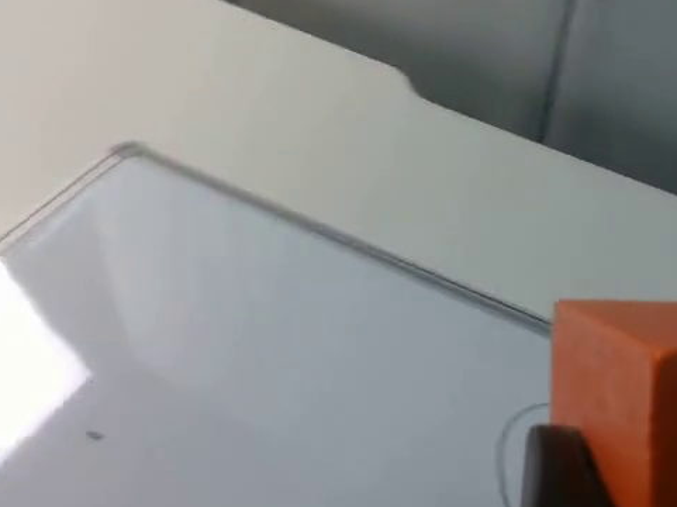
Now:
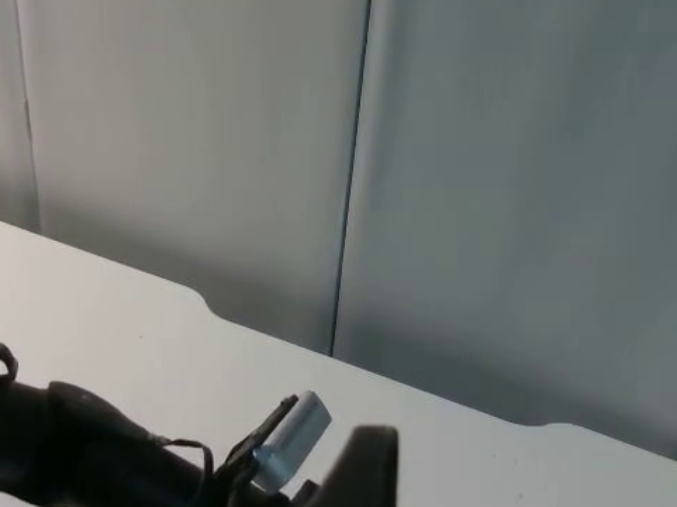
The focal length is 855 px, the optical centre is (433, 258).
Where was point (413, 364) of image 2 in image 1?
[634, 155]
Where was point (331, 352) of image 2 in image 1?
[539, 141]
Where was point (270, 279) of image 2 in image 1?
[474, 56]
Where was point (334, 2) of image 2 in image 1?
out of view
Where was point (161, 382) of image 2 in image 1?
[362, 166]
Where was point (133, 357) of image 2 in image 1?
[332, 139]
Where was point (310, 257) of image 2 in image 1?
[520, 28]
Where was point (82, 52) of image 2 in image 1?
out of view
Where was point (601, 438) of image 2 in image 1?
out of view
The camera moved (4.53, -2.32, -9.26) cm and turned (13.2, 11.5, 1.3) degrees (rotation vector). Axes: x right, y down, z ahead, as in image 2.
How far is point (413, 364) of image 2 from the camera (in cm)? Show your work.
Same point in image 1: (634, 155)
Lens distortion: small
Without the rotation = (634, 155) rotated by (-13.2, -11.5, -1.3) degrees = (458, 351)
Disparity in x = 458 - 413 = 45 px
Pixels from centre = 458 - 433 = 25 px
Depth = (focal length * move right - pixels from centre * move ahead) / disparity = (855 * 4.53 - 25 * (-9.26)) / 45 = (3873.15 - (-231.5)) / 45 = 4104.65 / 45 = 91.2 cm
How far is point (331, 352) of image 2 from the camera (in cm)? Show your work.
Same point in image 1: (539, 141)
Lens distortion: small
Without the rotation = (539, 141) rotated by (-13.2, -11.5, -1.3) degrees = (365, 339)
Disparity in x = 365 - 331 = 34 px
Pixels from centre = 365 - 433 = -68 px
Depth = (focal length * move right - pixels from centre * move ahead) / disparity = (855 * 4.53 - (-68) * (-9.26)) / 34 = (3873.15 - 629.68) / 34 = 3243.47 / 34 = 95.4 cm
